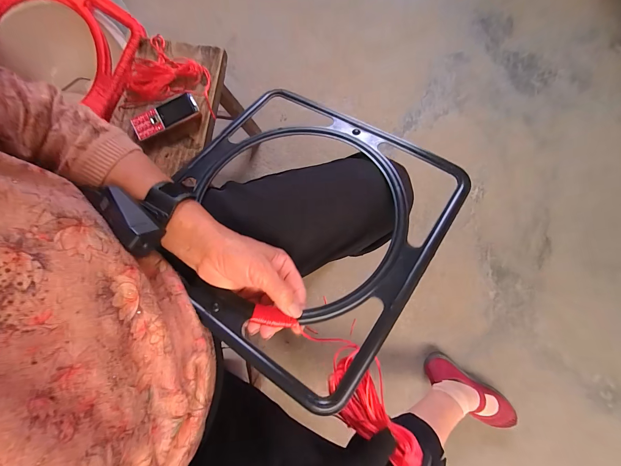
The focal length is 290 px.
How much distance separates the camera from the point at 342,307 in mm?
304

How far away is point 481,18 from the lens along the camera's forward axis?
40.11 inches

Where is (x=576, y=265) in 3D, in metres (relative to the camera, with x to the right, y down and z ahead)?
(0.780, 0.095, 0.842)

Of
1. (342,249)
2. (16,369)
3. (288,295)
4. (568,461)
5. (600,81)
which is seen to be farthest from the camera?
(600,81)

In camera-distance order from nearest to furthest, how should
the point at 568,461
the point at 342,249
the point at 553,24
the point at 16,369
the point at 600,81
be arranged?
the point at 16,369 → the point at 342,249 → the point at 568,461 → the point at 600,81 → the point at 553,24

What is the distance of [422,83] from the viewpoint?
1047 mm

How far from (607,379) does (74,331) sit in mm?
1183

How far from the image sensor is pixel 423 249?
0.321m

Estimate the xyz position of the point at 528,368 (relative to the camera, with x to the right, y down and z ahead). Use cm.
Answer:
(60.9, 37.8, 80.0)

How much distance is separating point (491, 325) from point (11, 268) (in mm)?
967

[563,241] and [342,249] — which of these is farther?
[563,241]

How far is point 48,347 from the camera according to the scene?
7.13 inches

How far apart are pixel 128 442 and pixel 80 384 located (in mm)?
56

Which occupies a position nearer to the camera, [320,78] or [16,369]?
[16,369]

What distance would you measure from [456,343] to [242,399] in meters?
0.629

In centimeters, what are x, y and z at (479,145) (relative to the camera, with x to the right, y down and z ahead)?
(53.8, -27.7, 91.2)

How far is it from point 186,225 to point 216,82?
1.406 feet

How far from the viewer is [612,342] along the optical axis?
2.627 feet

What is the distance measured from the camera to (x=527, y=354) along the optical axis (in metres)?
0.806

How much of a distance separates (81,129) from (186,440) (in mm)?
322

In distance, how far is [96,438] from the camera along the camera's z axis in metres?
0.186

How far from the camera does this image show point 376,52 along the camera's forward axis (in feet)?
3.542

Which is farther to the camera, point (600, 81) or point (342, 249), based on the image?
point (600, 81)
